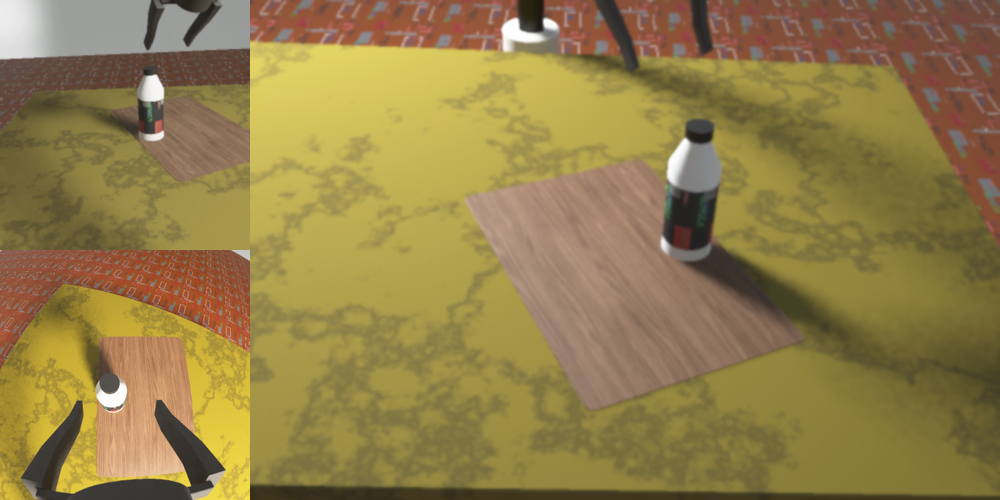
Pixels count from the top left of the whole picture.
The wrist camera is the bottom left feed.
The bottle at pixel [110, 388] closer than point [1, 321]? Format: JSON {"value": true}
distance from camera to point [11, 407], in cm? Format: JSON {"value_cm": 36.0}
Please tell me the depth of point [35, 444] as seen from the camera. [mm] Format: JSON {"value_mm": 334}
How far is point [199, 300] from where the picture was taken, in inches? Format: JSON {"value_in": 65.2}
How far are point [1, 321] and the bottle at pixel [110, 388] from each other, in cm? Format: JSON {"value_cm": 208.2}
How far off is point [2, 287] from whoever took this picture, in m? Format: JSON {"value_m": 1.736}
